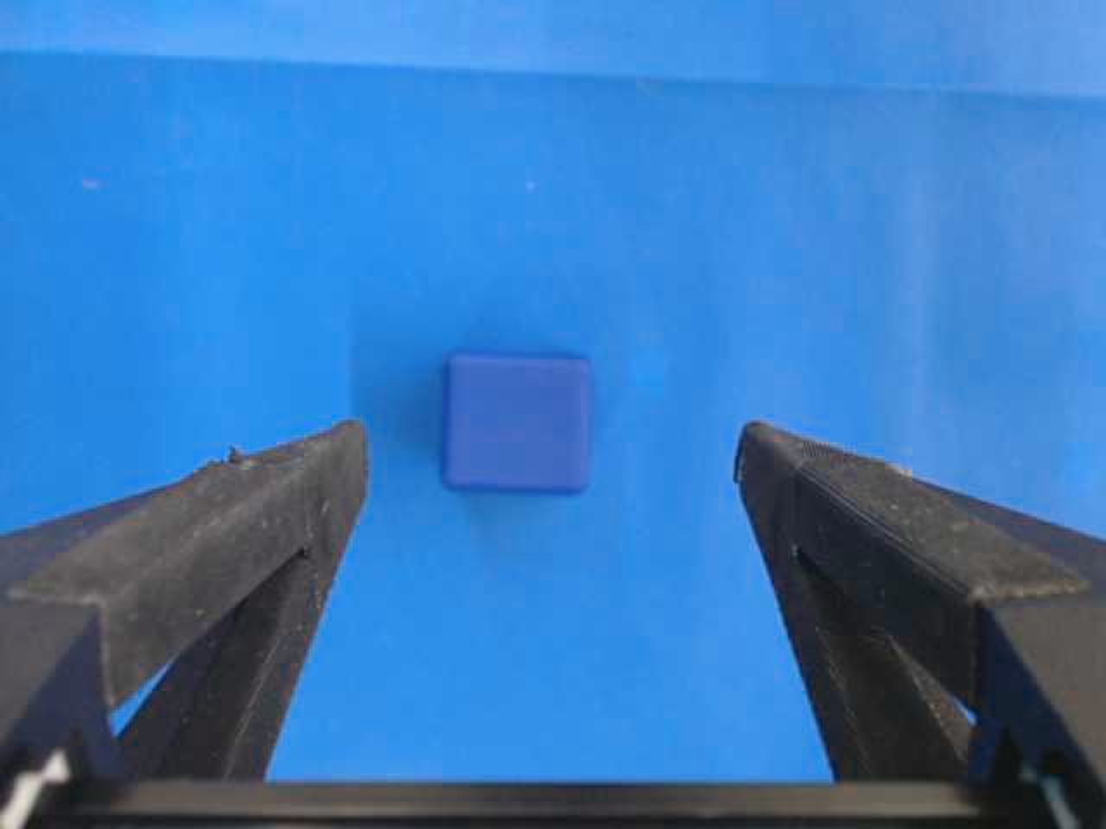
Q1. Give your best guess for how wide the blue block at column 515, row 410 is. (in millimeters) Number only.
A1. 39

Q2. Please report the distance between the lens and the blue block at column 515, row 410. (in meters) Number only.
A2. 0.299

